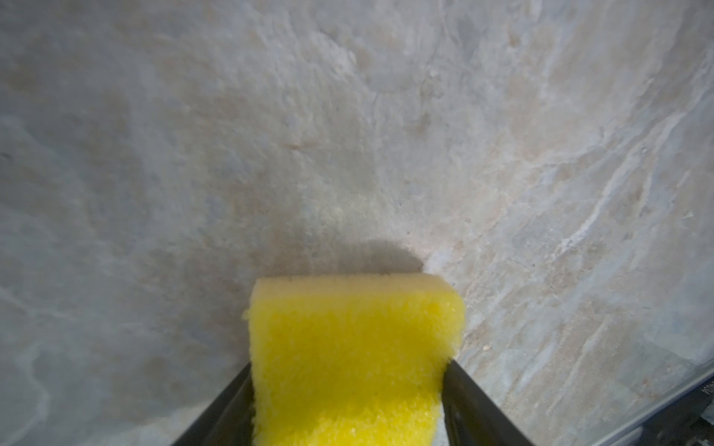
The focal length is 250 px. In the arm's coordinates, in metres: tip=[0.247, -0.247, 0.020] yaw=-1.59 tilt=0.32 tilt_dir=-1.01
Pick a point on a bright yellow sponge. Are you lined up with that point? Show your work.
Bright yellow sponge: pixel (355, 328)
Spot straight below the gripper: (349, 373)
Gap right in the image ≈ -0.002 m
Gap up in the image ≈ 0.027 m
Image right, in the arm's axes = (cos(yaw), sin(yaw)) = (cos(-1.59), sin(-1.59)) = (-0.019, -1.000)
Image up, in the arm's axes = (-sin(yaw), cos(yaw)) = (1.000, -0.019)
Move = gap right × image right + gap up × image up = -0.002 × (-0.019, -1.000) + 0.027 × (1.000, -0.019) = (0.027, 0.001) m
New position = tip + move = (0.247, -0.247) + (0.027, 0.001) = (0.274, -0.246) m
Distance to move = √(0.027² + 0.001²) = 0.027 m
Lined up (within 0.02 m)? 0.027 ≥ 0.02, so no
